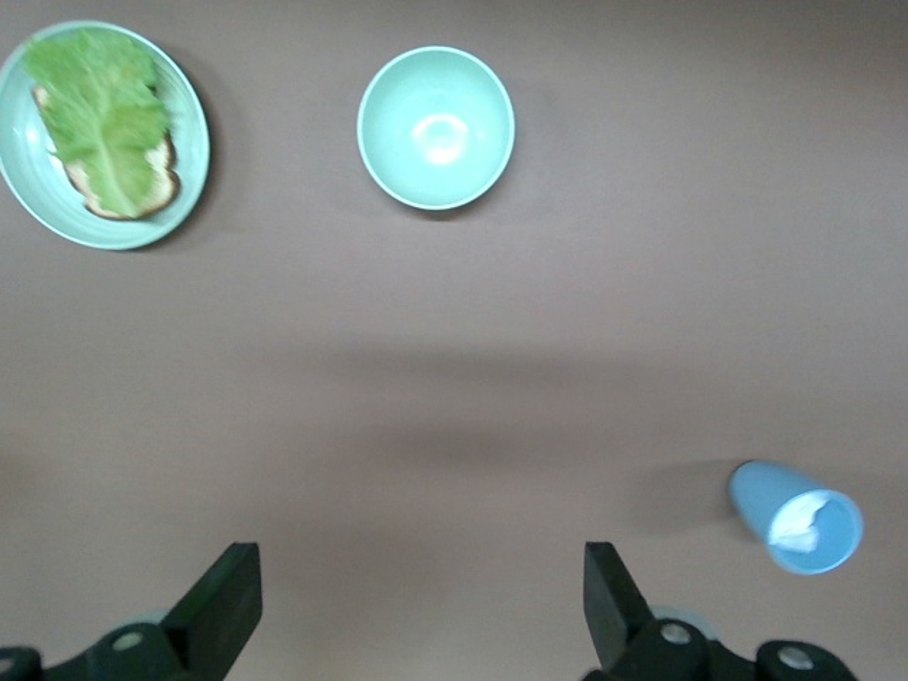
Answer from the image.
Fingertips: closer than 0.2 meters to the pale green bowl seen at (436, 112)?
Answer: no
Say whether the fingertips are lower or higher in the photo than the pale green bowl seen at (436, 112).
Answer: lower
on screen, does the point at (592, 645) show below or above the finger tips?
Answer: below
